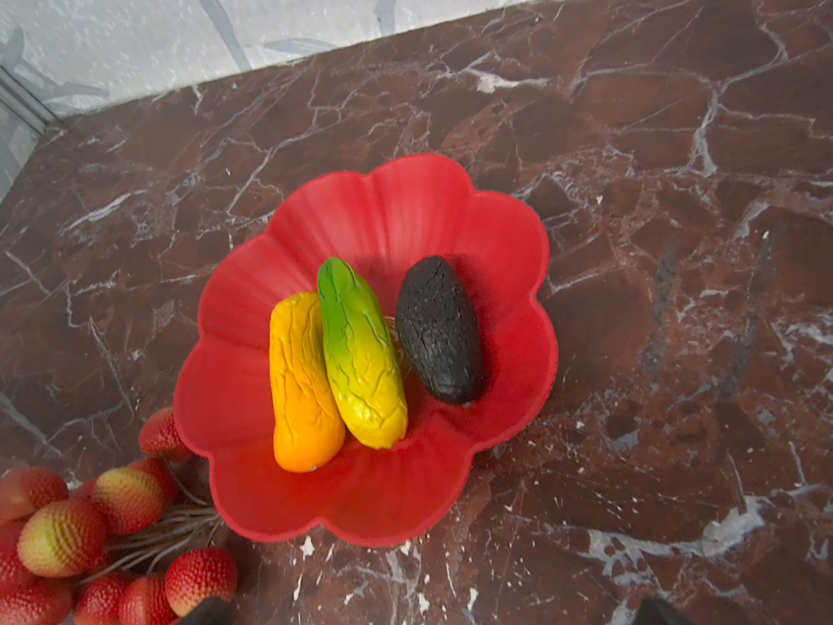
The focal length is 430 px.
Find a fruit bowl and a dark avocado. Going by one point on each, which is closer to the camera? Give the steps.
Fruit bowl: at (402, 213), depth ≈ 32.3 cm
Dark avocado: at (437, 320), depth ≈ 25.3 cm
Depths: 25.3 < 32.3
Closer: dark avocado
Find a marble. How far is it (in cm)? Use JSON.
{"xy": [778, 157], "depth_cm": 28.4}
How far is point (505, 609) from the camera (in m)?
0.231
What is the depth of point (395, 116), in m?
0.415
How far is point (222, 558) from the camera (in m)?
0.259
